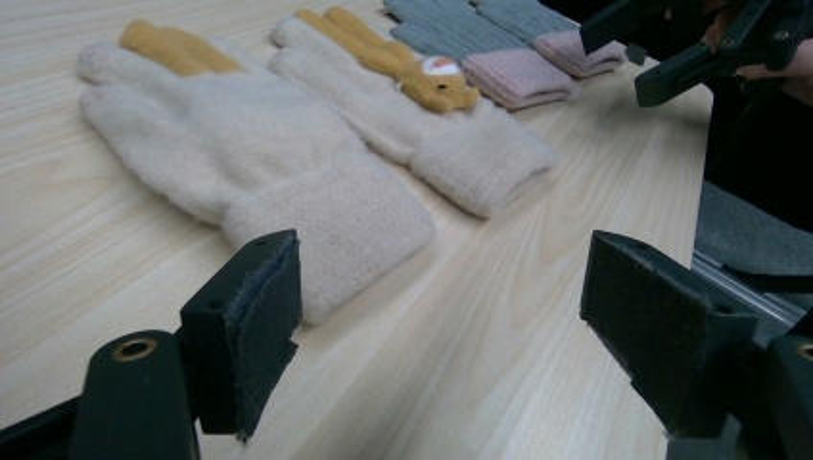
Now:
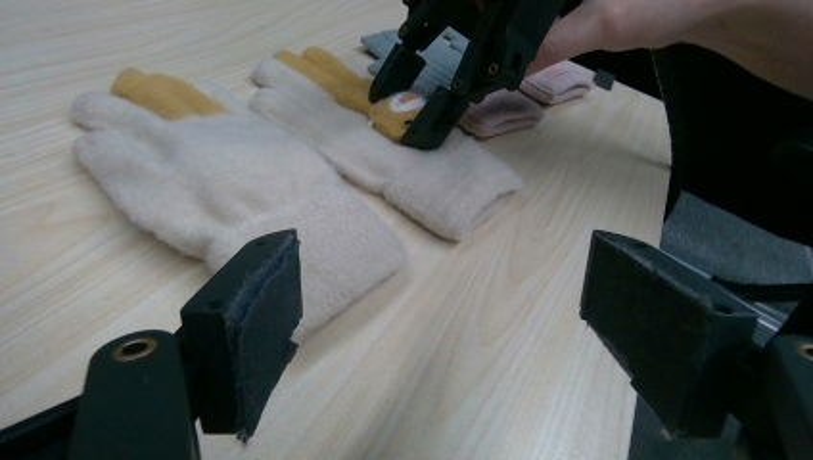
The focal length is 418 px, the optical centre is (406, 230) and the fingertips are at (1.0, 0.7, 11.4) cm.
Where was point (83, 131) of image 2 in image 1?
[90, 85]
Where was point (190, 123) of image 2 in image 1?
[205, 80]
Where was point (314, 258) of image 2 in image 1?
[338, 229]
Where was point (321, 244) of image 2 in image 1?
[345, 214]
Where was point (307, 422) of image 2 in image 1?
[330, 404]
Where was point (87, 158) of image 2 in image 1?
[94, 113]
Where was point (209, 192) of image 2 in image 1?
[226, 154]
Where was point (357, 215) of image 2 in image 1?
[383, 185]
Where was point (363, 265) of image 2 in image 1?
[390, 238]
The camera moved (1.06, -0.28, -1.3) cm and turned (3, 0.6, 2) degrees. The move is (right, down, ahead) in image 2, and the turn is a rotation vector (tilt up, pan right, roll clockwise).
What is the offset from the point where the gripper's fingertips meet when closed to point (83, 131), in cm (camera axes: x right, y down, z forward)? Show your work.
In image 1: (90, 85)
Lens distortion: small
Corrected for the turn = (90, 85) rotated by (-3, -0.6, -2) degrees = (84, 119)
Parallax in y = 119 - 131 = -12 px
Pixels from centre = 119 - 230 = -111 px
Depth = (focal length · move down - pixels from centre · move ahead) / parallax = (418 · (-0.28) - (-111) · (-1.3)) / (-12) = (-117.04 - 144.3) / (-12) = -261.34 / (-12) = 21.8 cm
Right of the camera ≈ -17.1 cm
Down from the camera ≈ -5.2 cm
From the fingertips = (right, down, depth) - fingertips = (-17.1, -5.2, 21.8) - (1.0, 0.7, 11.4) = (-18.1, -5.9, 10.4) cm
Between the fingers? no
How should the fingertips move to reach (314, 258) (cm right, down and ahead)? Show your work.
In image 1: (338, 229)
Lens distortion: small
Corrected for the turn = (338, 229) rotated by (-3, -0.6, -2) degrees = (334, 253)
Parallax in x = 334 - 314 = 20 px
Pixels from centre = 334 - 406 = -72 px
Depth = (focal length · move right - pixels from centre · move ahead) / parallax = (418 · 1.06 - (-72) · (-1.3)) / 20 = (443.08 - 93.6) / 20 = 349.48 / 20 = 17.5 cm
Right of the camera = (x - centre x) · depth / focal length = (314 - 406) · 17.5 / 418 = -3.9 cm
Down from the camera = (y - centre y) · depth / focal length = (258 - 230) · 17.5 / 418 = 1.2 cm
From the fingertips = (right, down, depth) - fingertips = (-3.9, 1.2, 17.5) - (1.0, 0.7, 11.4) = (-4.9, 0.5, 6.1) cm
Between the fingers? no
